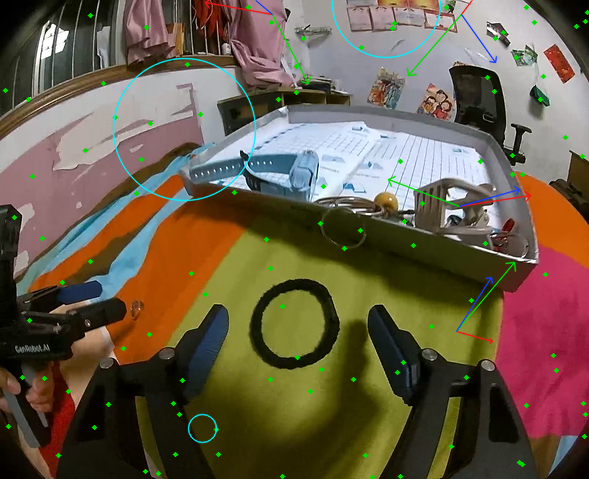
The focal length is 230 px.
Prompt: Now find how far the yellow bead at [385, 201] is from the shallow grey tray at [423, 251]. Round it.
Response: 4 cm.

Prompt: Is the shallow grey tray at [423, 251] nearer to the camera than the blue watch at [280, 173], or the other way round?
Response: The shallow grey tray.

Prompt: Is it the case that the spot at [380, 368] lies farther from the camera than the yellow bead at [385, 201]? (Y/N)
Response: N.

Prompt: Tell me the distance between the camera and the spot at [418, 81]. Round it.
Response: 129 cm.

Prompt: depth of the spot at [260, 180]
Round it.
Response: 16 cm.

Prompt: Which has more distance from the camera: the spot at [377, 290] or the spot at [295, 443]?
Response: The spot at [377, 290].

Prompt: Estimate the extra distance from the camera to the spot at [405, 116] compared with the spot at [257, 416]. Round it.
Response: 16 cm.

